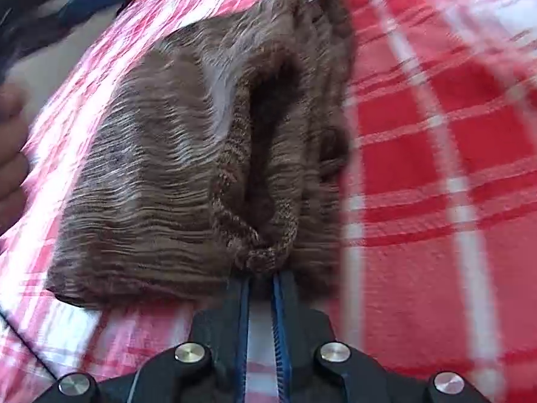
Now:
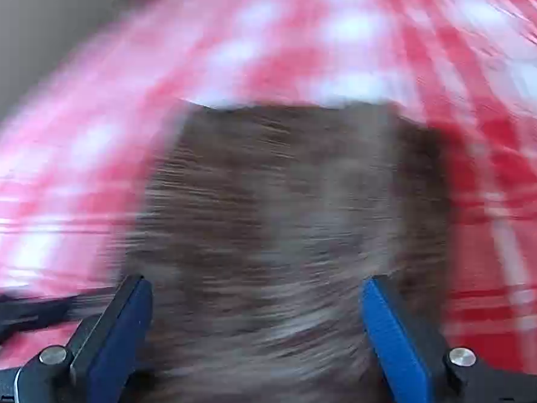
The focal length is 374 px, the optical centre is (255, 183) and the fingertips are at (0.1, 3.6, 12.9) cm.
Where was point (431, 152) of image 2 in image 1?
[330, 11]
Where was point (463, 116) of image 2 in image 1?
out of view
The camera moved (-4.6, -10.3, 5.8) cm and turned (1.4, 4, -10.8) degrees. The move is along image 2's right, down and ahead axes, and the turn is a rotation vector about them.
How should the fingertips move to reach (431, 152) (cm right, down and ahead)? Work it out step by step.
In image 1: (330, 11)
Lens distortion: too large to triangulate
Depth by eye ~ 21.8 cm
Right of the camera ~ 11.2 cm
Down from the camera ~ -2.0 cm
Offset = (right, down, depth) - fingertips = (11.2, -2.0, 21.8) - (0.1, 3.6, 12.9) = (11.1, -5.6, 8.9) cm
If I closed now, would that point be between the fingertips? no
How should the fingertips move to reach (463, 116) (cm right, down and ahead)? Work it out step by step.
In image 1: out of view, so can't triangulate
Depth by eye ~ 25.1 cm
Right of the camera ~ 15.9 cm
Down from the camera ~ -5.1 cm
Offset = (right, down, depth) - fingertips = (15.9, -5.1, 25.1) - (0.1, 3.6, 12.9) = (15.8, -8.7, 12.2) cm
If I closed now, would that point be between the fingertips? no
